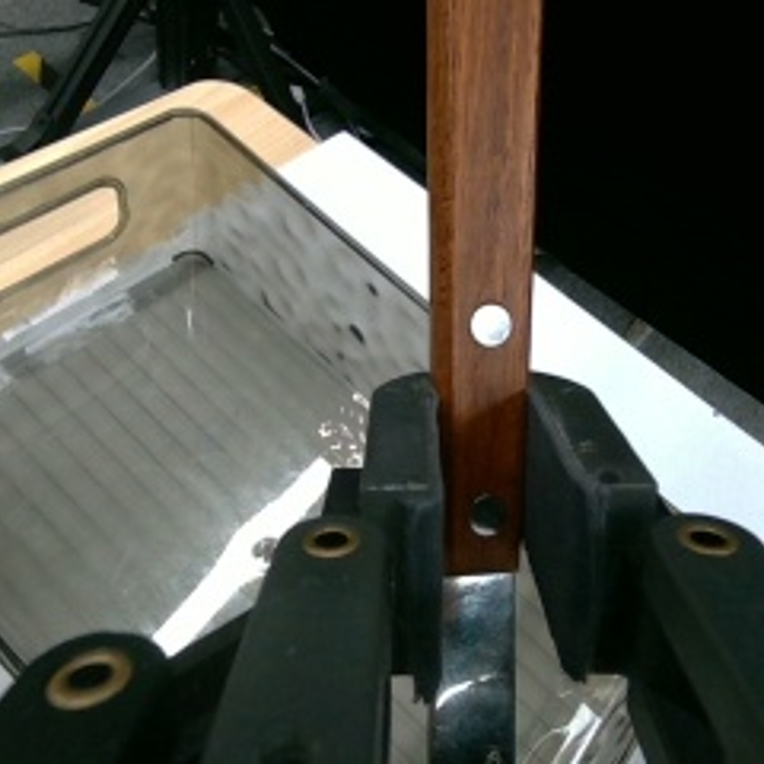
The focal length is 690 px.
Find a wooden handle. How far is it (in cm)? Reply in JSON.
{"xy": [491, 256], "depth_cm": 8.5}
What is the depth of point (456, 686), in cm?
9.2
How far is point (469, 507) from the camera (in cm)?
9.3
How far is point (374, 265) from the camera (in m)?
0.237
